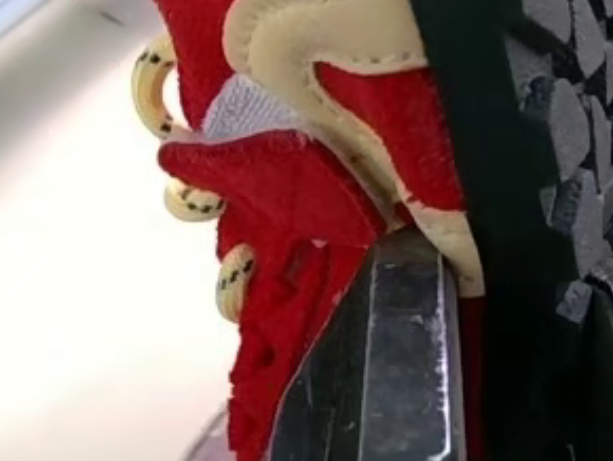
How far does the point at x=599, y=271 lie from the point of view of this shot (inches)?
Answer:
3.1 inches
Give the depth of the black studded sole relative to the camera. Measure in inches.
Answer:
2.6 inches
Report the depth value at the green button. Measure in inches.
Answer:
Not in frame
